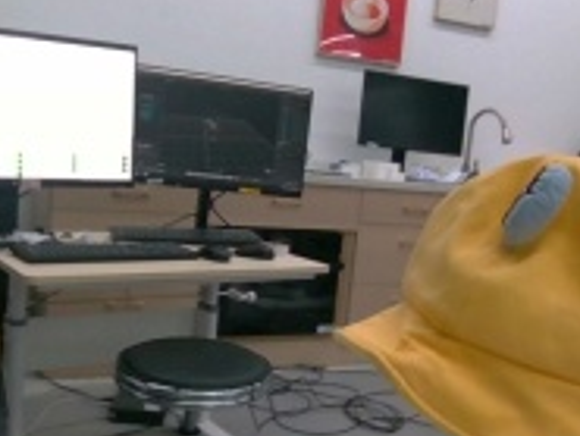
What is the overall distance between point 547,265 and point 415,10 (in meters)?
3.580

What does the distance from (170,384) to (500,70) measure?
3.210 m

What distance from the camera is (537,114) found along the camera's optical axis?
403.5cm

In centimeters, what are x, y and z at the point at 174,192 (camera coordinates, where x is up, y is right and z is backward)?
(9.4, -45.0, -262.7)

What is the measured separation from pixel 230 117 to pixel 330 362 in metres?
1.427

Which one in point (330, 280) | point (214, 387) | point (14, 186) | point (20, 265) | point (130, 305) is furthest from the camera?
point (330, 280)

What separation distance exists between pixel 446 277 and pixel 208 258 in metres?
1.413

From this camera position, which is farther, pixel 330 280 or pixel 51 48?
pixel 330 280

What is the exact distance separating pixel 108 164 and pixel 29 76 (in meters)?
0.283

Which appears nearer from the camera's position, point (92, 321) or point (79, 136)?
point (79, 136)

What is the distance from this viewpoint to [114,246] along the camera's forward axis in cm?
167.6

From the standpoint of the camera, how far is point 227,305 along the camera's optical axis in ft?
9.272

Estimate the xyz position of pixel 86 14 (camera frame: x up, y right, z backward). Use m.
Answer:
(0.889, -0.894, -2.990)

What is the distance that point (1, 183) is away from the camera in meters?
1.606

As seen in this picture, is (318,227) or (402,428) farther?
(318,227)

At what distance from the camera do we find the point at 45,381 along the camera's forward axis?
2441 mm

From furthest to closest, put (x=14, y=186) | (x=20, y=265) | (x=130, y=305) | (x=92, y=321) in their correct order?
1. (x=130, y=305)
2. (x=92, y=321)
3. (x=14, y=186)
4. (x=20, y=265)

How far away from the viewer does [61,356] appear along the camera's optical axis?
5.995 ft

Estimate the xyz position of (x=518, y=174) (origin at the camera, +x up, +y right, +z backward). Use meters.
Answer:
(0.021, 0.111, -0.340)

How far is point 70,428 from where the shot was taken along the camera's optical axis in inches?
82.15

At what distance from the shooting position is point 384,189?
302.6cm

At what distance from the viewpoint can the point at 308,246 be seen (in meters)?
2.959

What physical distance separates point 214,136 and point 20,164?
1.835 feet
